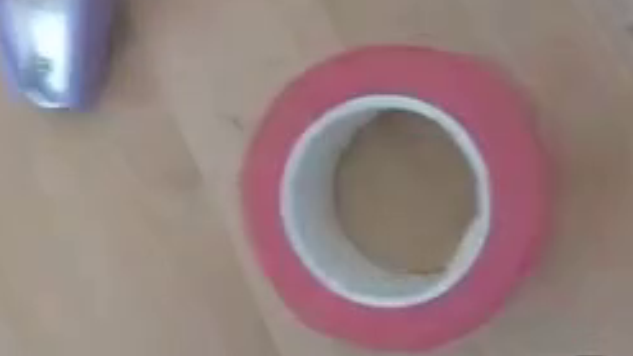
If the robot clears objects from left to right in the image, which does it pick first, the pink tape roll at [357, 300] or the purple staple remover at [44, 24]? the purple staple remover
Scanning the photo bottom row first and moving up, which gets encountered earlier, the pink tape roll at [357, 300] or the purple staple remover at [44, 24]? the pink tape roll
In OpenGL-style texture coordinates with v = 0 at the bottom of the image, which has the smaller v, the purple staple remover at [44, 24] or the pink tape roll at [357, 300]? the pink tape roll
